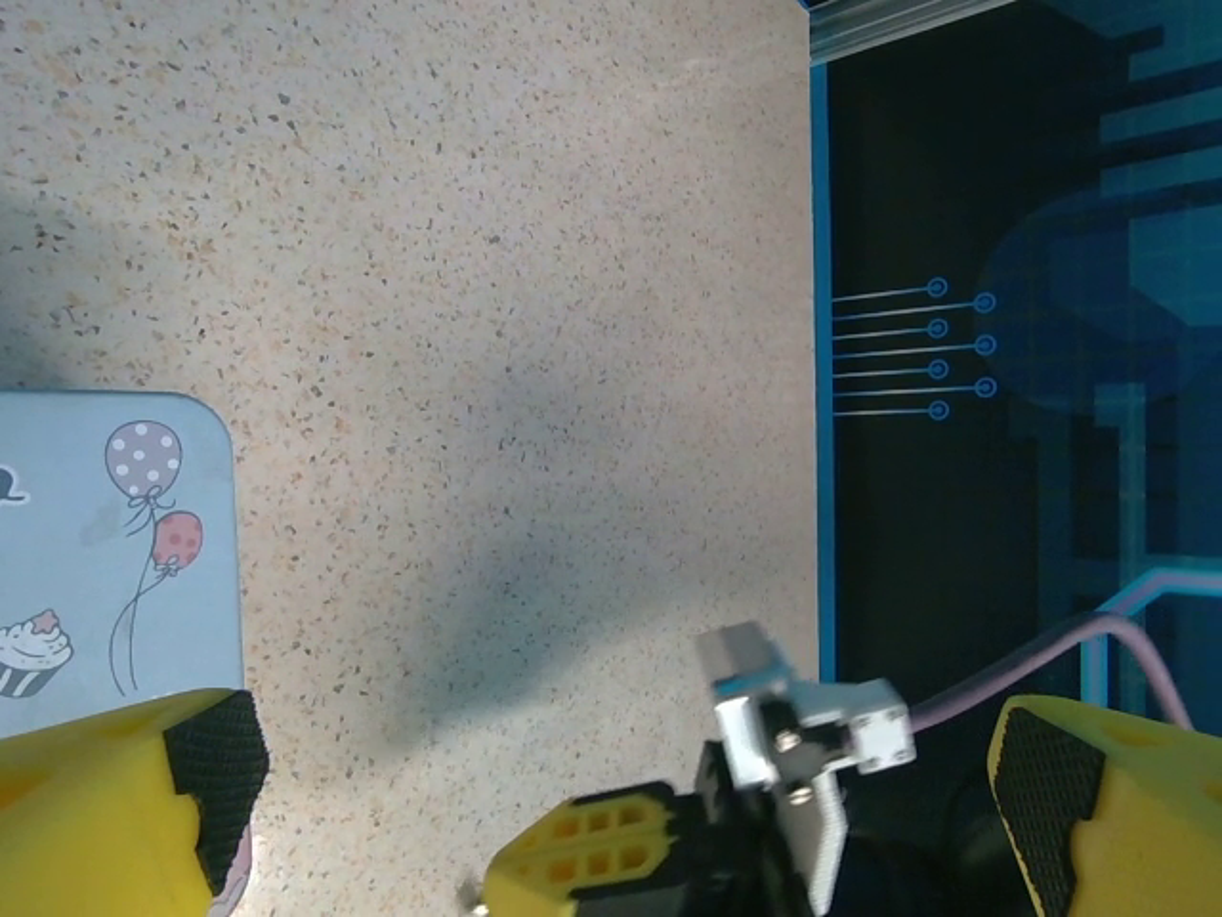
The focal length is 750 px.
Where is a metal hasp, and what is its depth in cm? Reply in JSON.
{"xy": [791, 730], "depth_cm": 22.0}
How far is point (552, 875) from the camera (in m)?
0.240
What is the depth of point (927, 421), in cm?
67.5
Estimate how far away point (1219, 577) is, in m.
0.552
